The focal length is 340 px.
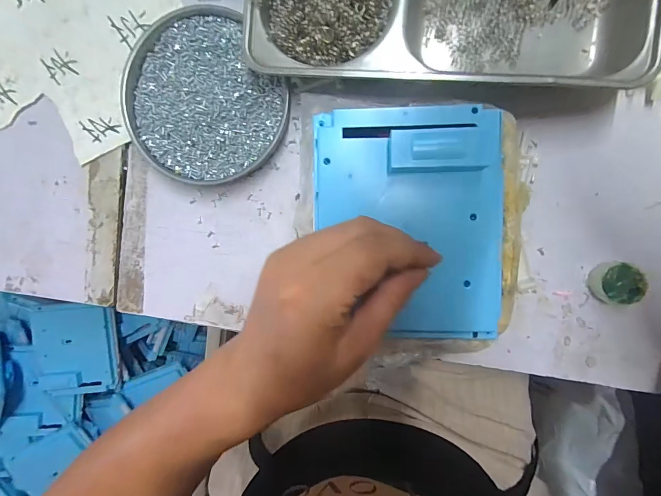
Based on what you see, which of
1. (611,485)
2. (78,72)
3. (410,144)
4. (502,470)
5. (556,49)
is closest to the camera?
(410,144)

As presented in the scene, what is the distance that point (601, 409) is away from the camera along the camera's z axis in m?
0.569

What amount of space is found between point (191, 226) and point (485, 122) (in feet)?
0.823

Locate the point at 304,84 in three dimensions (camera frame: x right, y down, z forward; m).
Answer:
(-0.021, -0.134, 0.281)

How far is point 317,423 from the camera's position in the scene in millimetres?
354

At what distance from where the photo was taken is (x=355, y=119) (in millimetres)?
230

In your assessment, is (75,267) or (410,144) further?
(75,267)

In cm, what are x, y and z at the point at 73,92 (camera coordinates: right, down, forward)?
(-23.0, -13.9, 30.5)

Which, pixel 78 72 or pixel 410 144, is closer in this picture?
pixel 410 144

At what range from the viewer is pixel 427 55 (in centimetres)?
26.9

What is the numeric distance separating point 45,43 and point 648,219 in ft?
1.751

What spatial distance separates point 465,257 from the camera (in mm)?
226

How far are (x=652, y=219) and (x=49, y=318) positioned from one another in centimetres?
82.4

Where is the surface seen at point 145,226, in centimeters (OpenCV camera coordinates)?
(-17.1, -2.0, 31.6)

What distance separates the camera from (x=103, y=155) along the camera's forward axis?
0.990 feet

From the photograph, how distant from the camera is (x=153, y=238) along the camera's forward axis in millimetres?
316

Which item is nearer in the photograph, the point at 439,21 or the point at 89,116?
the point at 439,21

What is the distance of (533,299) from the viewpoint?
0.924 ft

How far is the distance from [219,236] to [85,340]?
0.473 metres

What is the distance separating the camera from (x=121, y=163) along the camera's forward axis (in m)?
0.310

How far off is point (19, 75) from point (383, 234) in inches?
14.93

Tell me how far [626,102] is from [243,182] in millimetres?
313

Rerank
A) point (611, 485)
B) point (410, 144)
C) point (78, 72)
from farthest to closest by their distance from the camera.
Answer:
point (611, 485)
point (78, 72)
point (410, 144)
